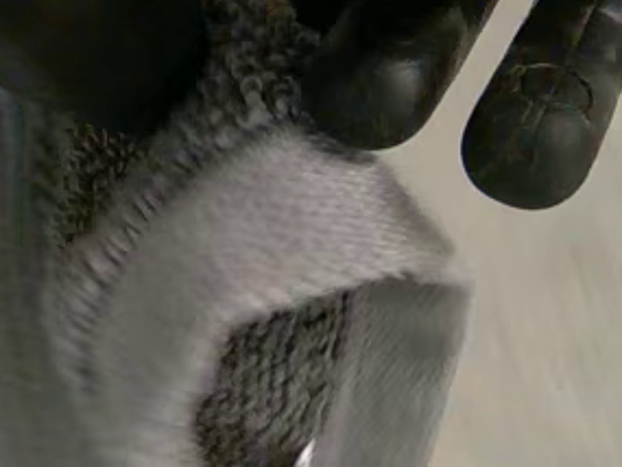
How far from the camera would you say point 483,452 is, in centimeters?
Approx. 60.2 cm.
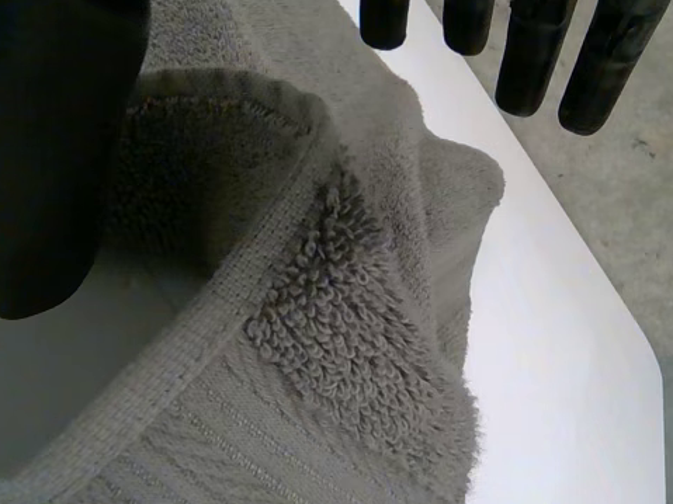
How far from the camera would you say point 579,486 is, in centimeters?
Approx. 33.7 cm.
